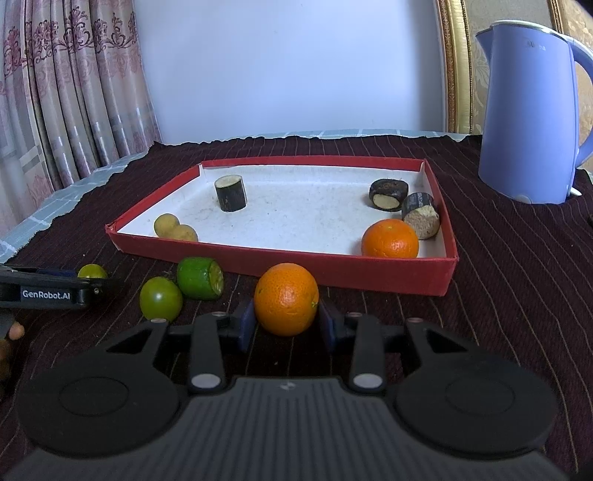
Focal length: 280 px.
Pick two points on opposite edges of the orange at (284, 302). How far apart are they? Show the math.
Physical span ≈ 3.9 cm
Endpoints: (278, 335), (293, 263)
Span in pixels = √((293 - 278)² + (335 - 263)²) = 74 px
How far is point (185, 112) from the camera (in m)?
1.080
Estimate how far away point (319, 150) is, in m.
0.485
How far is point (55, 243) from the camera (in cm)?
33.5
